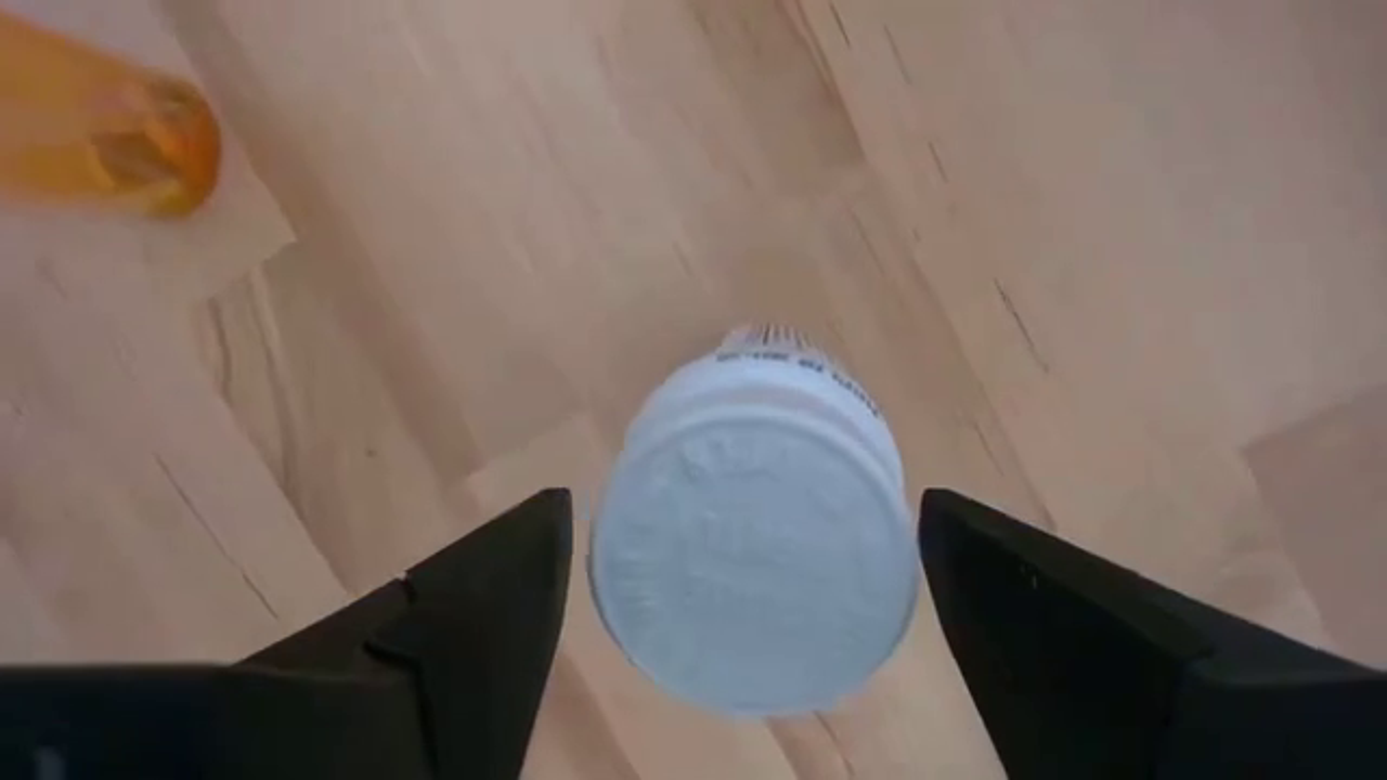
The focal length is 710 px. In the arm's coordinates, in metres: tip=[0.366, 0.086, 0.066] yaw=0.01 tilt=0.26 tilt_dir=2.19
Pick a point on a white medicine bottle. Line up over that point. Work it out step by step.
White medicine bottle: pixel (750, 527)
Spot straight below the gripper: (754, 516)
Error right in the image ≈ 0.001 m
Error up in the image ≈ 0.005 m
Image right, in the arm's axes = (cos(yaw), sin(yaw)) = (cos(0.01), sin(0.01)) = (1.000, 0.010)
Image up, in the arm's axes = (-sin(yaw), cos(yaw)) = (-0.010, 1.000)
Move = error right · image right + error up · image up = 0.001 · (1.000, 0.010) + 0.005 · (-0.010, 1.000) = (0.001, 0.005) m
Target = tip + move = (0.366, 0.086) + (0.001, 0.005) = (0.367, 0.091) m
Length of the move = √(0.001² + 0.005²) = 0.005 m
Lined up to begin with (within 0.02 m)? 0.005 < 0.02, so yes
